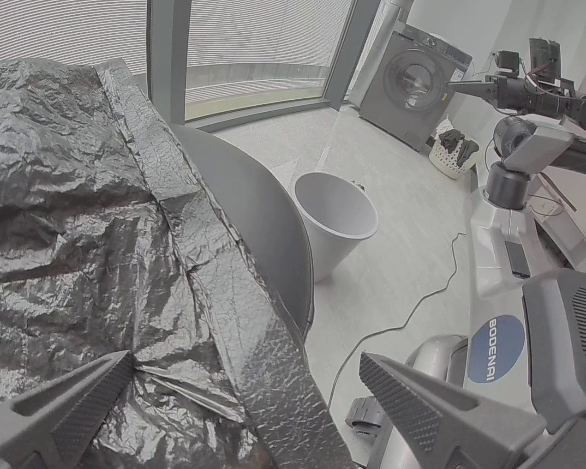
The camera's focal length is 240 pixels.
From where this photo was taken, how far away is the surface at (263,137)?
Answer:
Somewhere near 1158 mm.
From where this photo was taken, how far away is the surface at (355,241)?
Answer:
Somewhere near 549 mm.
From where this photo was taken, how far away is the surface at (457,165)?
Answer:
Somewhere near 1708 mm.
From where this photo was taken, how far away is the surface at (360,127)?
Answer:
Somewhere near 1777 mm.
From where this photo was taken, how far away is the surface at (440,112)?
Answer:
Somewhere near 1640 mm.
